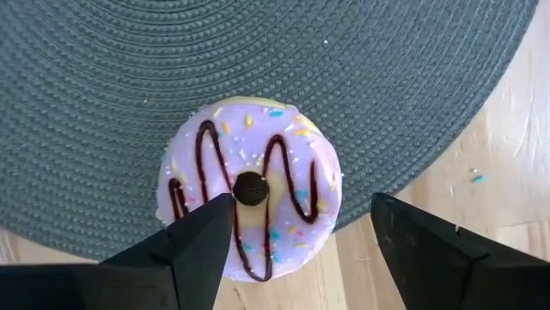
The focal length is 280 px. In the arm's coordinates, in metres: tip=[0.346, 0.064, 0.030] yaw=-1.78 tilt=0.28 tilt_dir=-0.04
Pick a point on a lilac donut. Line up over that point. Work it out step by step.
Lilac donut: at (250, 187)
Spot straight below the gripper: (305, 196)
Offset right in the image ≈ -0.024 m
Offset up in the image ≈ 0.004 m
Image right, in the arm's axes = (cos(yaw), sin(yaw)) = (cos(-1.78), sin(-1.78)) = (-0.208, -0.978)
Image up, in the arm's axes = (-sin(yaw), cos(yaw)) = (0.978, -0.208)
Move = offset right * image right + offset up * image up = -0.024 * (-0.208, -0.978) + 0.004 * (0.978, -0.208) = (0.009, 0.023) m
Goal = tip + move = (0.346, 0.064) + (0.009, 0.023) = (0.355, 0.087) m
Distance to move = sqrt(0.009^2 + 0.023^2) = 0.025 m
Lined up before the move (within 0.02 m)? 0.025 >= 0.02, so no
